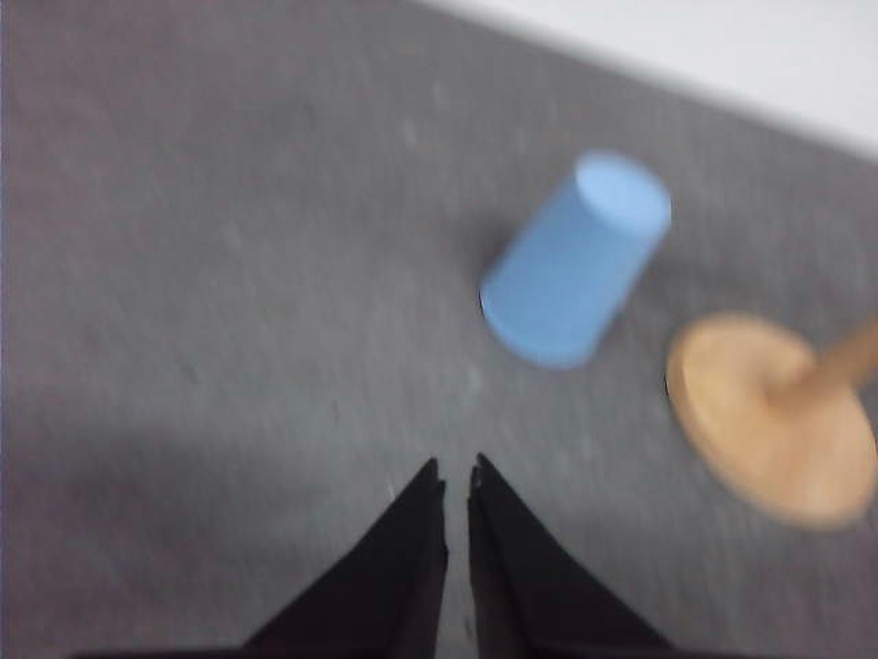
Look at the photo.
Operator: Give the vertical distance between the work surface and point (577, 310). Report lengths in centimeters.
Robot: About 4.5 centimetres
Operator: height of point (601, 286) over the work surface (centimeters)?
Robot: About 6.6 centimetres
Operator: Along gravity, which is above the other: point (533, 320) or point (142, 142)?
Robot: Point (533, 320)
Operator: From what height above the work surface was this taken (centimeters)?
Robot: About 28.8 centimetres
